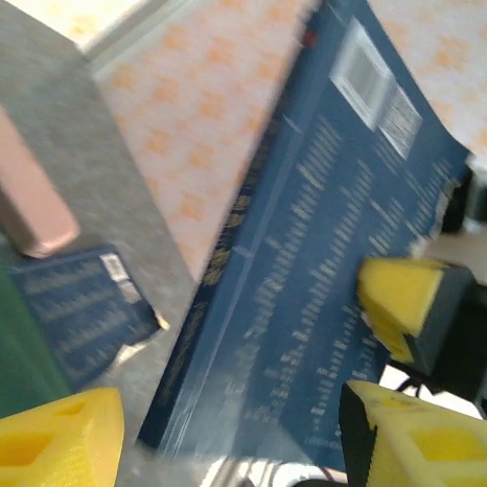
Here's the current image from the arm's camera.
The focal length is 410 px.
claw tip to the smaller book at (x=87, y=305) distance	37 cm.
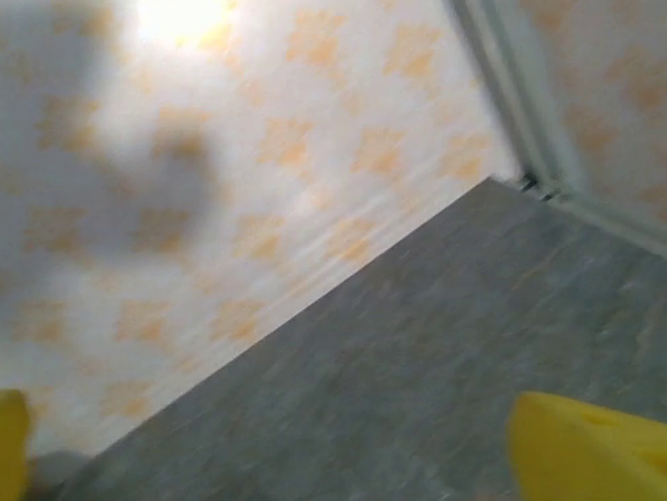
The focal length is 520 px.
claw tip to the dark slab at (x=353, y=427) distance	33 cm.
